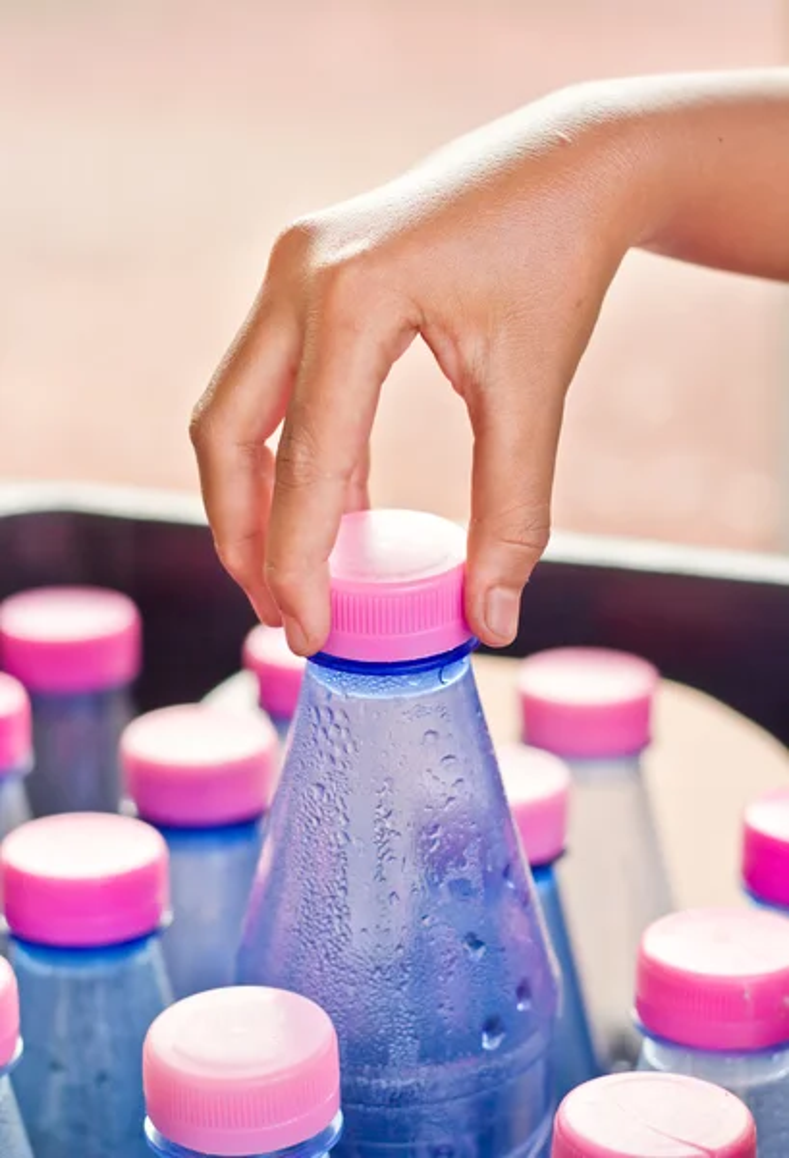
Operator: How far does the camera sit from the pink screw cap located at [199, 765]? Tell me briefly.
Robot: Estimated at 0.689m.
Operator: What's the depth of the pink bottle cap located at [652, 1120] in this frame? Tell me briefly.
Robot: About 0.531m.
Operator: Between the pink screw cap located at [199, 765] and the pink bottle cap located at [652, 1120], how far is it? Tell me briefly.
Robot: About 0.194m, straight-line.
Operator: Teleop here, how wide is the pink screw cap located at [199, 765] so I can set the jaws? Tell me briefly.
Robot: I'd put it at 0.038m.
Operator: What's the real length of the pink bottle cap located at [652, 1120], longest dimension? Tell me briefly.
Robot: Maybe 0.038m.
